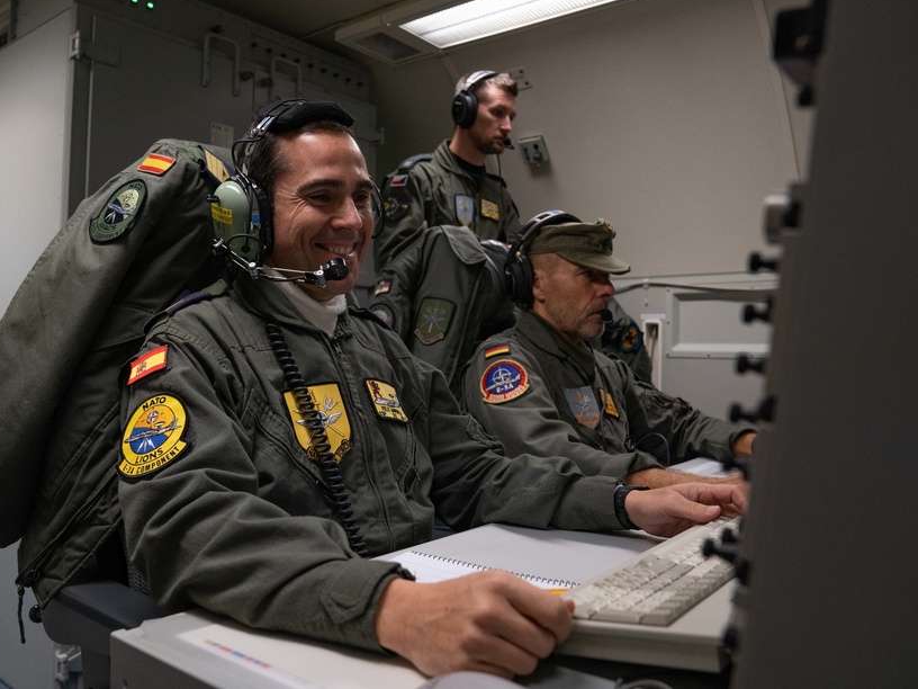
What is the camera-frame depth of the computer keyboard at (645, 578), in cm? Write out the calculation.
Edges: (574, 615), (736, 529)
Actual size parallel to the image plane ≈ 20.3 cm
Size in the image = √((736 - 574)² + (615 - 529)²) = 183 px
Focal length ≈ 750 px
Depth = focal length × actual size / size in the image = 750 × 20.3 / 183 = 83.2 cm
